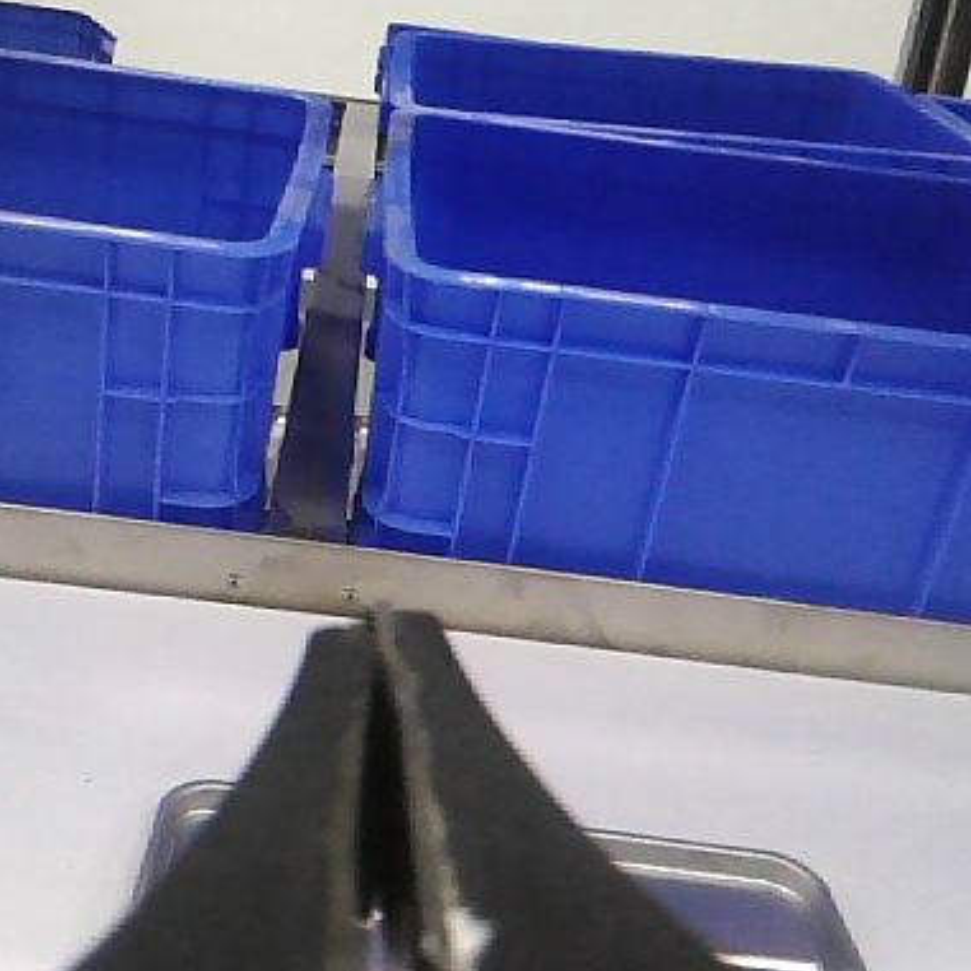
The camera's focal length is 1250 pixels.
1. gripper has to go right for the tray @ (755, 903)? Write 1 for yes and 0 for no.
1
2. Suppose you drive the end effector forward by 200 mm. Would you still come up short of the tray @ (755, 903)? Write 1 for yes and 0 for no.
1
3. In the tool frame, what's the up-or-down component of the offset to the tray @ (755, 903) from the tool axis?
254 mm down
